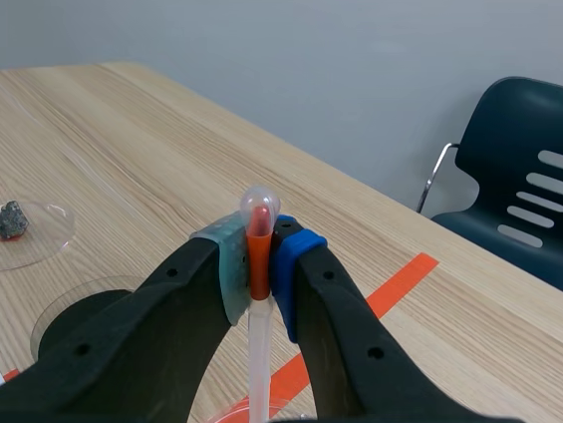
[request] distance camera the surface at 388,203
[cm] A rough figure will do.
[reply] about 45 cm
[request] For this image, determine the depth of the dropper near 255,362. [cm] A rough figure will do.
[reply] about 13 cm
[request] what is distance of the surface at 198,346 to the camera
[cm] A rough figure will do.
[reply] about 9 cm
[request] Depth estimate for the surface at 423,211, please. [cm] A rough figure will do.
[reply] about 105 cm
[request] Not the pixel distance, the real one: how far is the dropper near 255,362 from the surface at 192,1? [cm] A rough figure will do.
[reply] about 94 cm
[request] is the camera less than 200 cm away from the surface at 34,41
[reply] yes
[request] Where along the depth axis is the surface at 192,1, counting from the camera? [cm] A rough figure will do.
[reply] about 88 cm
